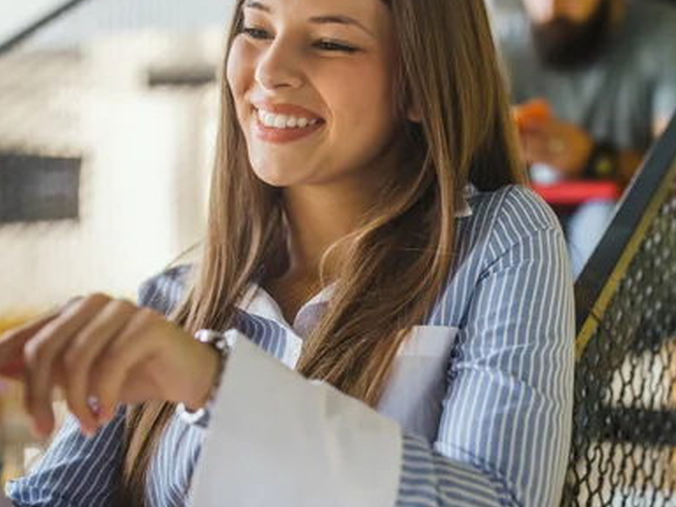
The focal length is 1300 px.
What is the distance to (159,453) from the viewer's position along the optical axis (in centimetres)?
118

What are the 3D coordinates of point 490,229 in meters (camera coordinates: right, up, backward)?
(0.13, 0.02, -1.09)

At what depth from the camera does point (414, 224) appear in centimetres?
116

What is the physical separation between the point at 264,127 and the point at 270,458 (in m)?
0.39

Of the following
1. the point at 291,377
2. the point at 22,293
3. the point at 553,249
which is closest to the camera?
the point at 291,377

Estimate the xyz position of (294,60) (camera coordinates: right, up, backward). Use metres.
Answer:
(-0.04, 0.16, -1.12)

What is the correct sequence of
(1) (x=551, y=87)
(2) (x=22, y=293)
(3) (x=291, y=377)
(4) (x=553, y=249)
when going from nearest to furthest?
(3) (x=291, y=377) < (4) (x=553, y=249) < (1) (x=551, y=87) < (2) (x=22, y=293)

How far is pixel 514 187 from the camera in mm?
1133

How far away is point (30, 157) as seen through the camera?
11.5 feet

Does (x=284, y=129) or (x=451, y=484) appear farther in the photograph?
(x=284, y=129)

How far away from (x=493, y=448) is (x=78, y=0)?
2.31 metres

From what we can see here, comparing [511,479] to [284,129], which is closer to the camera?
[511,479]

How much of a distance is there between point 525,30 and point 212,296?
214 centimetres

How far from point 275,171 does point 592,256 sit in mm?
334

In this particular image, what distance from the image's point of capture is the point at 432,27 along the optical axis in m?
1.09

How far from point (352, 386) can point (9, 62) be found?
141 inches

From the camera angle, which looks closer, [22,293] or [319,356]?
[319,356]

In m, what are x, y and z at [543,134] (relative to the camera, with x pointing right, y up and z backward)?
(0.44, 0.26, -2.78)

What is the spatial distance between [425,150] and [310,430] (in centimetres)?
41

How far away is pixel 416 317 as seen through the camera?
106 cm

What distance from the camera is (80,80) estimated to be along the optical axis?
403cm

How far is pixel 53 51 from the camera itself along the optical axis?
4.07 meters

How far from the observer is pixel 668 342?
1538 millimetres
